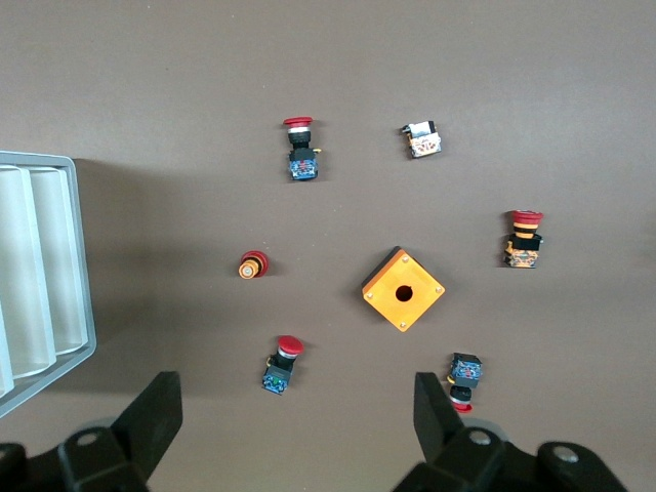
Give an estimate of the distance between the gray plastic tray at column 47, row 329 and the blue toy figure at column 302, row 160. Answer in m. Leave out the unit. 0.387
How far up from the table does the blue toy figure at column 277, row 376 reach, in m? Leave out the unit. 0.031
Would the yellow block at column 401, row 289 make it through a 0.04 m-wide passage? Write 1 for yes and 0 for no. 0
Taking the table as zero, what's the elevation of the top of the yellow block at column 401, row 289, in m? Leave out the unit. 0.064
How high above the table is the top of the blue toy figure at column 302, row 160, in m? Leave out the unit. 0.031
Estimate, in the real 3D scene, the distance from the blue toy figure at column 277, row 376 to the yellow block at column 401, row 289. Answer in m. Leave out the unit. 0.216
